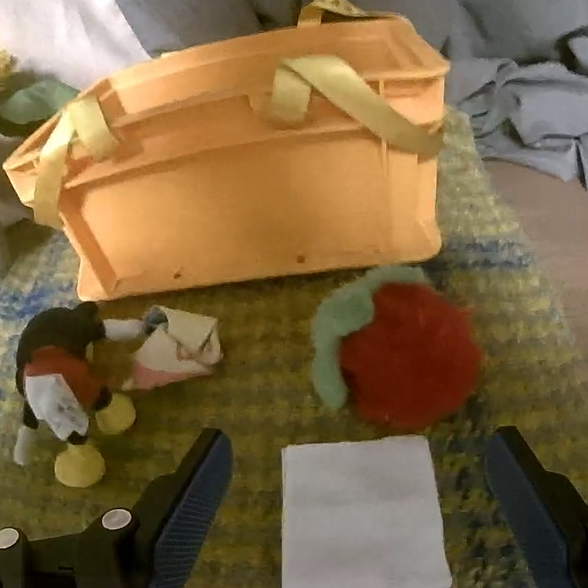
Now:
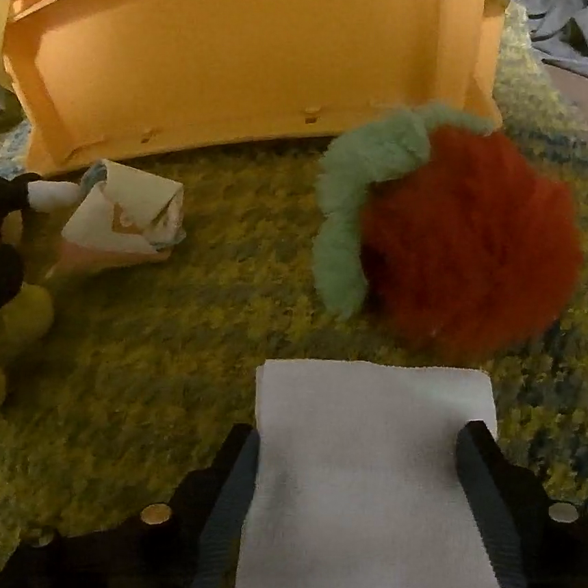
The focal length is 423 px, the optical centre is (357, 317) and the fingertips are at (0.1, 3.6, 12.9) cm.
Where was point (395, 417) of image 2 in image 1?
[369, 471]
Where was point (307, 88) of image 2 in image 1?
[296, 239]
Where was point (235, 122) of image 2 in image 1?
[245, 265]
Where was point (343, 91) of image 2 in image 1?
[323, 239]
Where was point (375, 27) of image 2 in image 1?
[340, 190]
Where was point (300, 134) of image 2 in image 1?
[294, 272]
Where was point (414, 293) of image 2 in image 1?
[374, 395]
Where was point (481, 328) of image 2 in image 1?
[415, 413]
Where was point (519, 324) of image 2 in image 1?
[440, 408]
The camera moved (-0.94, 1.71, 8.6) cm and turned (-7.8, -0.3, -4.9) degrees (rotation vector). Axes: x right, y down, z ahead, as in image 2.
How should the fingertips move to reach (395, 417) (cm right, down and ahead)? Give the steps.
Same point in image 1: (369, 471)
Lens distortion: small
Corrected for the turn = (369, 471) rotated by (7.8, 0.3, 4.9) degrees = (360, 409)
Disparity in x = 360 - 395 = -35 px
Pixels from centre = 360 - 357 = 3 px
Depth = (focal length * move right - pixels from centre * move ahead) / disparity = (423 * (-0.94) - 3 * 8.6) / (-35) = (-397.62 - 25.8) / (-35) = -423.42 / (-35) = 12.1 cm
Right of the camera = (x - centre x) * depth / focal length = (395 - 357) * 12.1 / 423 = 1.1 cm
Down from the camera = (y - centre y) * depth / focal length = (417 - 317) * 12.1 / 423 = 2.9 cm
From the fingertips = (right, down, depth) - fingertips = (1.1, 2.9, 12.1) - (0.1, 3.6, 12.9) = (1.0, -0.7, -0.8) cm
Between the fingers? yes
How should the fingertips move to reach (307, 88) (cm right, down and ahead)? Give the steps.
Same point in image 1: (296, 239)
Lens distortion: too large to triangulate
Depth by eye: about 18.6 cm
Right of the camera: about -2.5 cm
Down from the camera: about -11.4 cm
From the fingertips = (right, down, depth) - fingertips = (-2.5, -11.4, 18.6) - (0.1, 3.6, 12.9) = (-2.6, -15.0, 5.7) cm
Between the fingers? no
